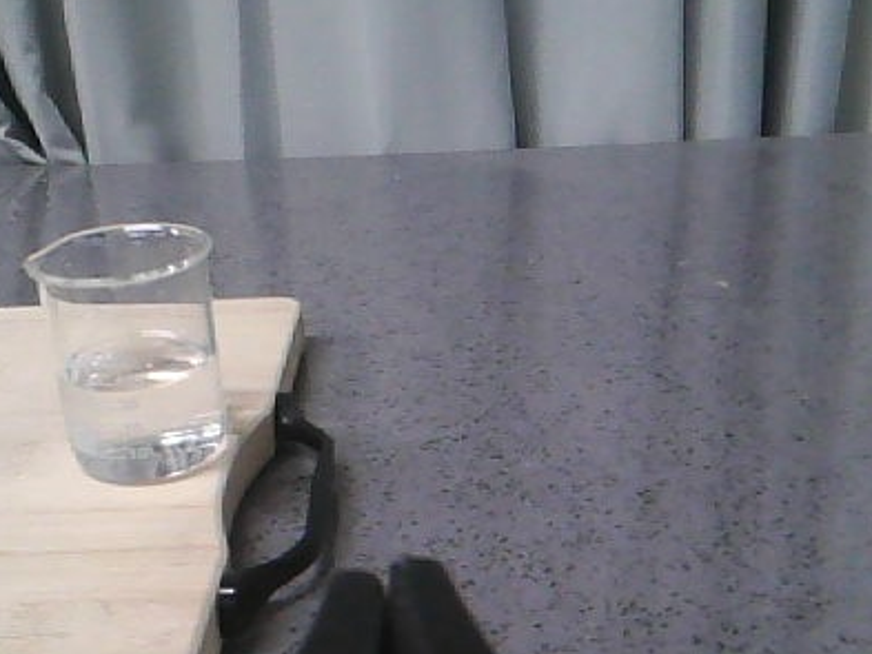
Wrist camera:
fingertips → the black handle at 247,588	147mm
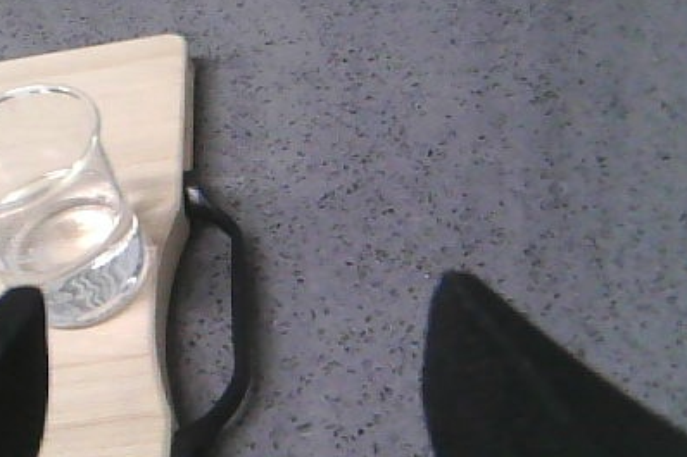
fingertips → the black handle	125mm
